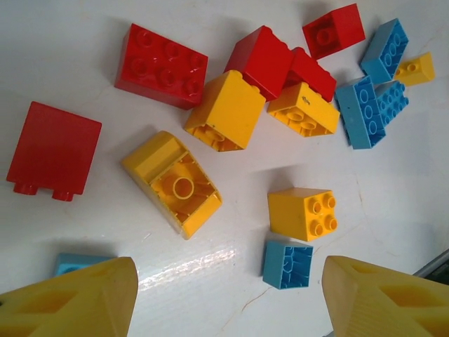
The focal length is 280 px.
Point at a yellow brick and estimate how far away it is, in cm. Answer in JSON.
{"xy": [223, 121], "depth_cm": 16.3}
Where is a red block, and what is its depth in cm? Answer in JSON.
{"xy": [57, 145], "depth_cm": 13.1}
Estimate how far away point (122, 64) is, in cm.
14.9
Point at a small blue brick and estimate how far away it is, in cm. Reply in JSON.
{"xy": [356, 97], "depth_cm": 25.0}
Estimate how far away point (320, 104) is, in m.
0.210
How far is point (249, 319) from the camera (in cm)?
21.2
